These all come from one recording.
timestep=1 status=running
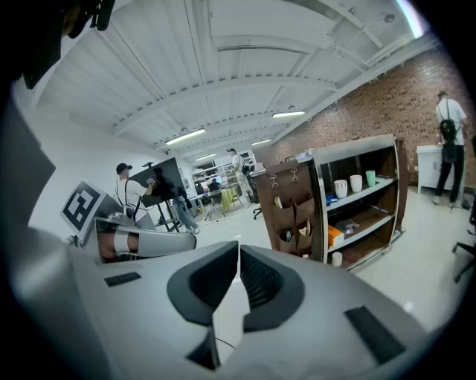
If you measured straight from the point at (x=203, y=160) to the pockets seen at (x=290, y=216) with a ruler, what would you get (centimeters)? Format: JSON {"answer_cm": 460}
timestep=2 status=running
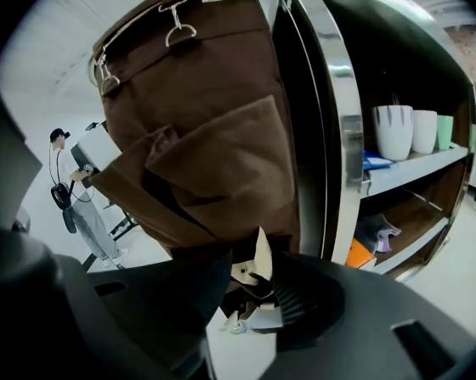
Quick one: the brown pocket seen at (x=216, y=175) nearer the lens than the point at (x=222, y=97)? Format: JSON {"answer": true}
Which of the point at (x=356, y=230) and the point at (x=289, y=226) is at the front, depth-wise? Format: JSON {"answer": "point at (x=289, y=226)"}
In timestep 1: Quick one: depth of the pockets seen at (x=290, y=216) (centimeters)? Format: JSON {"answer_cm": 51}
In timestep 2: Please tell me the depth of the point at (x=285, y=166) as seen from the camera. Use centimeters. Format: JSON {"answer_cm": 9}
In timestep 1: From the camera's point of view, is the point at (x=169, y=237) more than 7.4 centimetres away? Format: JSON {"answer": true}
